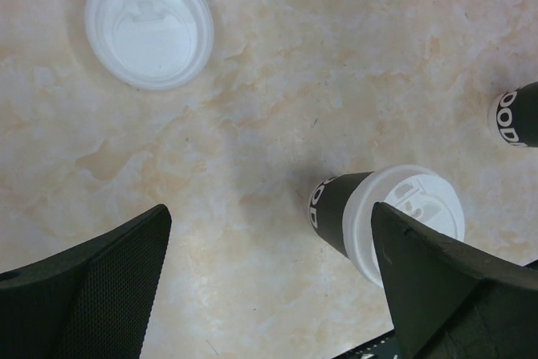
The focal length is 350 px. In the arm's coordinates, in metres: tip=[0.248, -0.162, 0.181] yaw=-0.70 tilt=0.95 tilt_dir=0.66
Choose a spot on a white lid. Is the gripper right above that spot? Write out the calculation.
White lid: at (148, 13)
Spot straight below the gripper: (217, 197)
Error right in the image ~ -0.060 m
Error up in the image ~ 0.144 m
Image right, in the arm's axes = (cos(yaw), sin(yaw)) = (cos(-0.70), sin(-0.70)) = (0.765, -0.644)
Image up, in the arm's axes = (-sin(yaw), cos(yaw)) = (0.644, 0.765)
Move = error right * image right + error up * image up = -0.060 * (0.765, -0.644) + 0.144 * (0.644, 0.765) = (0.047, 0.149) m
Goal = tip + move = (0.248, -0.162) + (0.047, 0.149) = (0.295, -0.013) m
Distance to move = sqrt(0.047**2 + 0.149**2) = 0.156 m
Lined up (within 0.02 m)? 0.156 >= 0.02, so no
